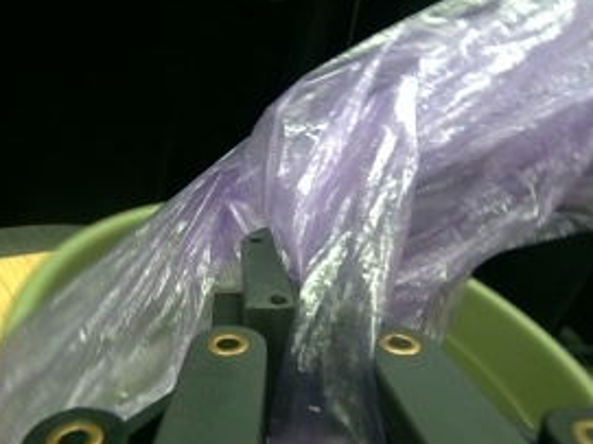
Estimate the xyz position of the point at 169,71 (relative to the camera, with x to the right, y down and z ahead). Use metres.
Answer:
(-0.341, -0.405, 1.251)

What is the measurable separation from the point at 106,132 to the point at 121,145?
62mm

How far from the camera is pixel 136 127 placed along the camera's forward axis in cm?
128.0

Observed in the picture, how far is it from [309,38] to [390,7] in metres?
0.222

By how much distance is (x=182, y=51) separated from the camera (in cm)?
124.0

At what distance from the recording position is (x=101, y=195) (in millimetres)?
1314

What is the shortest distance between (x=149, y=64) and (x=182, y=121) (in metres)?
0.203

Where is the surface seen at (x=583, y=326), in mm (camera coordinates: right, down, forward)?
(1023, 380, 1821)

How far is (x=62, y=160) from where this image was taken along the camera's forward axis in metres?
1.183

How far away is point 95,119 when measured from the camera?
118.8cm

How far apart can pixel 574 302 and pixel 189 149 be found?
4.287 ft

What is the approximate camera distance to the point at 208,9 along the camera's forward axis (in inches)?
47.89

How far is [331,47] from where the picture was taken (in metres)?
1.353

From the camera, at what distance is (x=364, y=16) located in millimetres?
1303

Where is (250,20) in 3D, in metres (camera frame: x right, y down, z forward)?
(-0.129, -0.554, 1.311)

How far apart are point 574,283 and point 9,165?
1.661 meters

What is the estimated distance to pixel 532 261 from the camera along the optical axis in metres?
1.758
